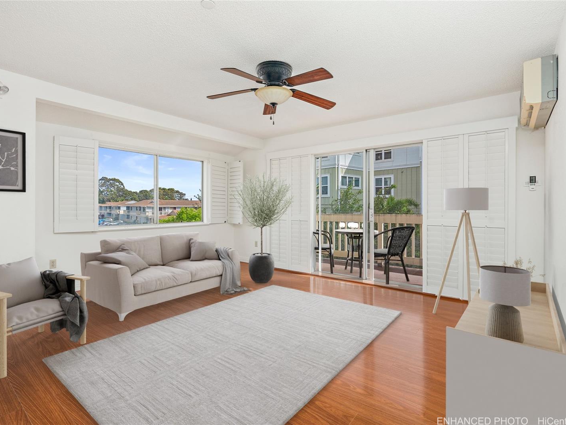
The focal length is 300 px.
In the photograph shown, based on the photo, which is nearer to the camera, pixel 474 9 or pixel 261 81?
pixel 474 9

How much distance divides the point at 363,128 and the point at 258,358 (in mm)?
3884

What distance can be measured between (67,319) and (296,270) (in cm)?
381

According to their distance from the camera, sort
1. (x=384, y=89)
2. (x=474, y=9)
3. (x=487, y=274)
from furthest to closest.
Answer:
(x=384, y=89), (x=474, y=9), (x=487, y=274)

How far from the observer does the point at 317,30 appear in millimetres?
2380

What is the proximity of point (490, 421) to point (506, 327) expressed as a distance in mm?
430

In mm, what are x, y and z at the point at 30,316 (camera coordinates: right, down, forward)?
(-1934, 797, 2302)

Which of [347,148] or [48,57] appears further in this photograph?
[347,148]

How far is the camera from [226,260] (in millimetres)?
4424

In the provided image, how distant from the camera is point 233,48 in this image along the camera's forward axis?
2640 millimetres

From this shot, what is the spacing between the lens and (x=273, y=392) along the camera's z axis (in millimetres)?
1990

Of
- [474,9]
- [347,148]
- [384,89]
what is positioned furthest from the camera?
[347,148]

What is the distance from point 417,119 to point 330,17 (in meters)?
2.74

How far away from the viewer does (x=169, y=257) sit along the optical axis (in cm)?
433

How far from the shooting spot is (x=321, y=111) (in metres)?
4.36

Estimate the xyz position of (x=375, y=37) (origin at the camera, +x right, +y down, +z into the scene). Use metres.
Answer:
(0.74, -1.41, 2.47)

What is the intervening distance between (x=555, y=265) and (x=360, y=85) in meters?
2.46

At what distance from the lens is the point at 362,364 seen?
2397 millimetres

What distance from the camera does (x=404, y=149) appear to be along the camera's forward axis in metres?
4.96

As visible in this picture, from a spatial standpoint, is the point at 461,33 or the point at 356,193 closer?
the point at 461,33

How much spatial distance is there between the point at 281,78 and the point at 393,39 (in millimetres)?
1004

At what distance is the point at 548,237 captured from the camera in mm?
3072

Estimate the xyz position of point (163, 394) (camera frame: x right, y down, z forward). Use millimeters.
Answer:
(-774, 1173, 1959)
